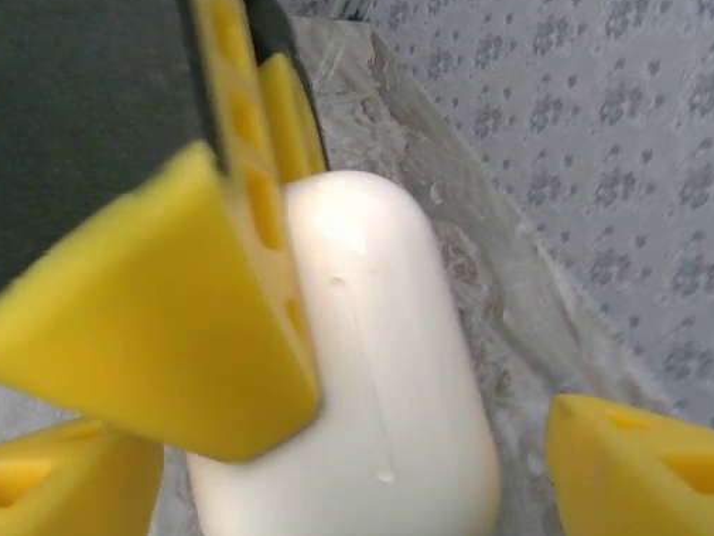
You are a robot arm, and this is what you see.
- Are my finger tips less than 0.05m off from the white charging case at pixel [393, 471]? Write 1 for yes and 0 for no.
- 1
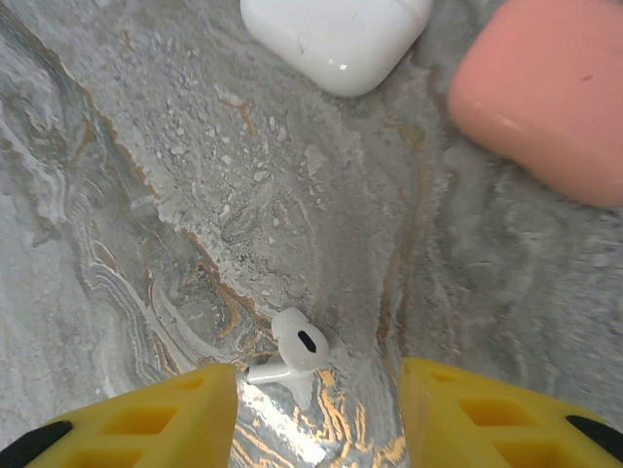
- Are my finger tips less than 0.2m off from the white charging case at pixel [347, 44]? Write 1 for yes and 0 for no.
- 1
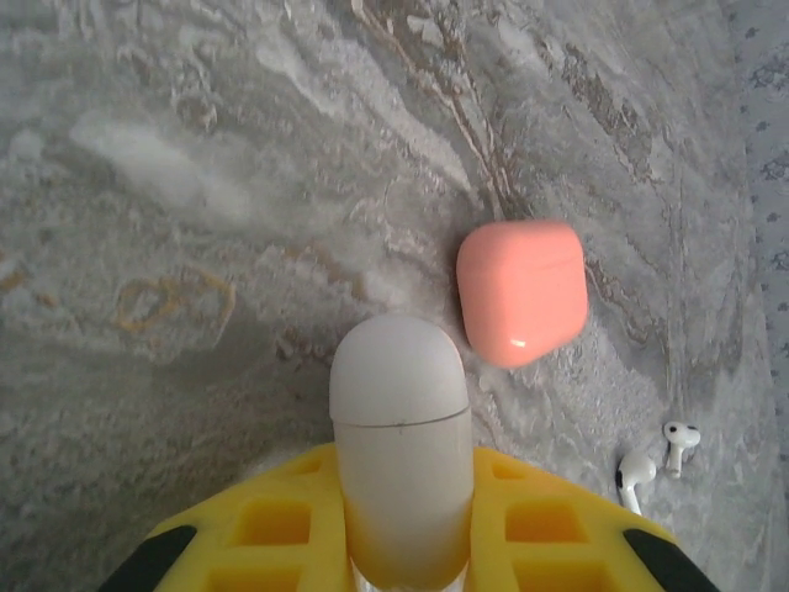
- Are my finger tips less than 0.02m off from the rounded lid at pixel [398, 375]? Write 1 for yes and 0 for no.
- 0
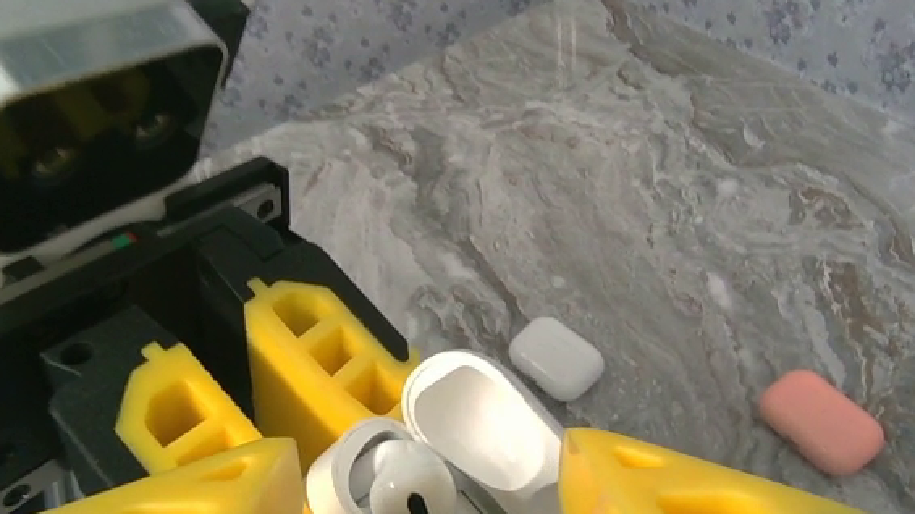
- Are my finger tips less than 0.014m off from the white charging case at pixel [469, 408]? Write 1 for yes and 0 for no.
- 0
